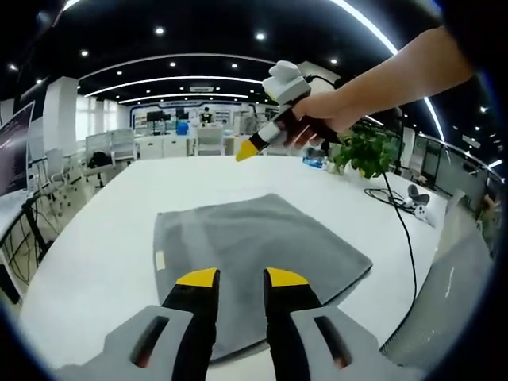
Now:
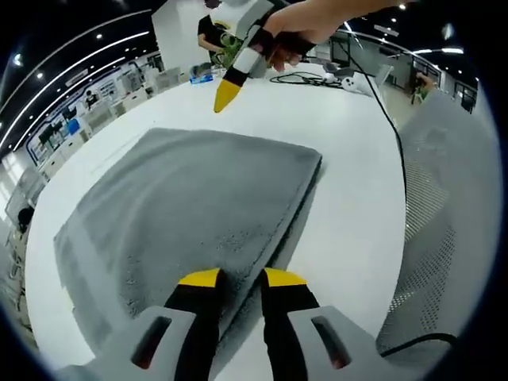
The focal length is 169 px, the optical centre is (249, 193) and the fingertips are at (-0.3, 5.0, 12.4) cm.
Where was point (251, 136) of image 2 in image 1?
[337, 235]
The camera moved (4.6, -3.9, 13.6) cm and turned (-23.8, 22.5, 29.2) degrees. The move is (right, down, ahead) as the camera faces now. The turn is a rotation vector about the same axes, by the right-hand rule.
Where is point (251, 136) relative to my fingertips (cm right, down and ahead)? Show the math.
Match in image 1: (337, 235)
Lens distortion: too large to triangulate
Depth by eye: about 26.2 cm
Right of the camera: about 0.2 cm
Down from the camera: about -9.3 cm
Offset = (right, down, depth) - fingertips = (0.2, -9.3, 26.2) - (-0.3, 5.0, 12.4) = (0.5, -14.3, 13.8) cm
Between the fingers? no
